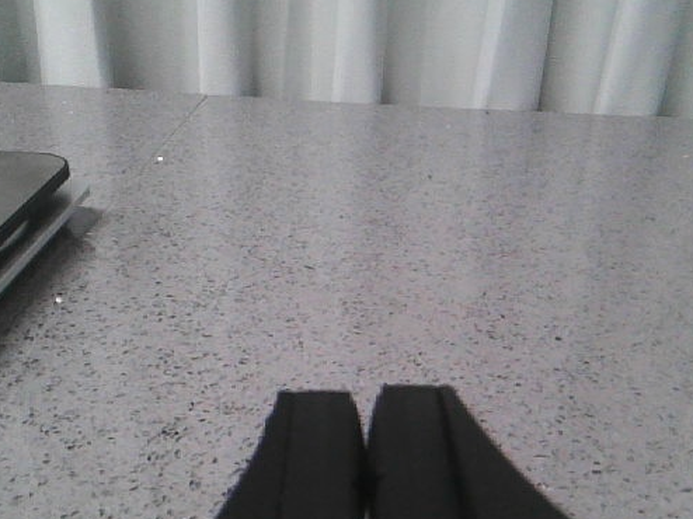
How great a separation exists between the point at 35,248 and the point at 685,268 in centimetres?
33.1

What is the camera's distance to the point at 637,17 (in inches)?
25.52

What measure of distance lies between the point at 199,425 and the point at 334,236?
170 mm

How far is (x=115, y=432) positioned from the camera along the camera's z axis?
0.786 feet

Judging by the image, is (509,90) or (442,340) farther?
(509,90)

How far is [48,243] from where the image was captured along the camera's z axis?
1.200 feet

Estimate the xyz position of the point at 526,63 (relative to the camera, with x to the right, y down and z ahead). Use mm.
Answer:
(175, -190, 669)

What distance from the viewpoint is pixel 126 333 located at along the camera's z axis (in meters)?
0.295

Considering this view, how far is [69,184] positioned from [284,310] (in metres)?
0.153

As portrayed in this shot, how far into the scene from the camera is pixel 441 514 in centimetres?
8.0

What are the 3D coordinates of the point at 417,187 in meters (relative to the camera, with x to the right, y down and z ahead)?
(0.048, -0.049, 0.470)

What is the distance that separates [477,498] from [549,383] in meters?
0.211

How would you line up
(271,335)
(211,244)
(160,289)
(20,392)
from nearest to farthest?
(20,392) → (271,335) → (160,289) → (211,244)

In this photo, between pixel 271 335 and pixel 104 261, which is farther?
pixel 104 261

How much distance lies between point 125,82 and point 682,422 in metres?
0.603

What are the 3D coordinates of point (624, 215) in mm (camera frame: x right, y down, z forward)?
(177, -28, 441)

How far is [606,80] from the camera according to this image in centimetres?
67.5

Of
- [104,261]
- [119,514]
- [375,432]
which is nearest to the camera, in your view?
[375,432]

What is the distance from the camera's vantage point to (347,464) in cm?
8.7

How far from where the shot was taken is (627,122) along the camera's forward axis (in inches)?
25.51

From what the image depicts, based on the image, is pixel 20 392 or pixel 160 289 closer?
pixel 20 392

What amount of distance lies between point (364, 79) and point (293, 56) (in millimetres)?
74

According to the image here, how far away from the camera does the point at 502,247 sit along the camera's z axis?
0.389 meters
